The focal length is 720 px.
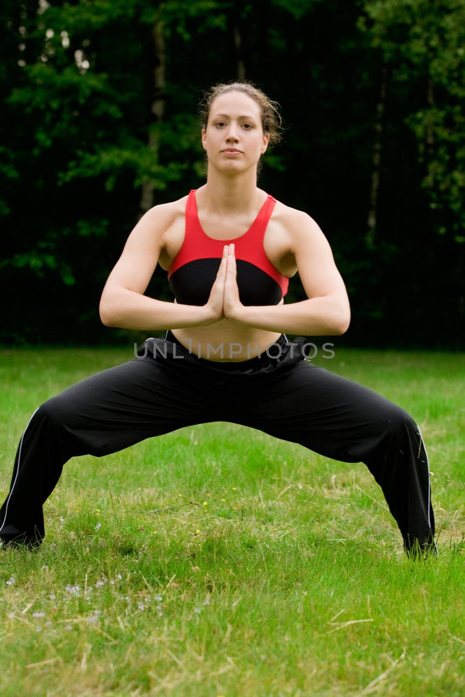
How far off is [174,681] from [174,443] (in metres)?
3.79

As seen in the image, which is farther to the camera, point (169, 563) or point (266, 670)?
point (169, 563)

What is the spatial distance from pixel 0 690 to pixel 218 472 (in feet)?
9.58

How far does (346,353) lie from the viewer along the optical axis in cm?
1653

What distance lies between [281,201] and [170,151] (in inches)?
170

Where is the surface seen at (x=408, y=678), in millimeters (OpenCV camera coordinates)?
(588, 1103, 2387)

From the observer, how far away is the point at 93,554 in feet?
11.5

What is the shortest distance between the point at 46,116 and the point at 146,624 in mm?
14435

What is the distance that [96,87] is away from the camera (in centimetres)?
1511

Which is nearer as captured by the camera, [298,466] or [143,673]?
[143,673]

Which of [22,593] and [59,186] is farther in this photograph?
[59,186]

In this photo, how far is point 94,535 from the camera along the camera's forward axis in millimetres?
3779

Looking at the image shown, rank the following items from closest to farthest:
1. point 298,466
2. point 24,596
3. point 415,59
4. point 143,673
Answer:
point 143,673 < point 24,596 < point 298,466 < point 415,59

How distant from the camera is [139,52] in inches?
715

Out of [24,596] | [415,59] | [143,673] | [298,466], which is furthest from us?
[415,59]

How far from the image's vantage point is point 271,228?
3525 mm

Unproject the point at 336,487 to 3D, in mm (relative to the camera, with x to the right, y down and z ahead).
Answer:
(726, 971, 4984)

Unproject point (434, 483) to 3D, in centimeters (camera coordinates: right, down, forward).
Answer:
(143, 96, 507)

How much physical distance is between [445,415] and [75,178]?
45.1 feet

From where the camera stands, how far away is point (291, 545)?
3742 millimetres

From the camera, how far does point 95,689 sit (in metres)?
2.30

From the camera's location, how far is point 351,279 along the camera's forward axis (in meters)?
20.4

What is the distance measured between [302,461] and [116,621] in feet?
9.61
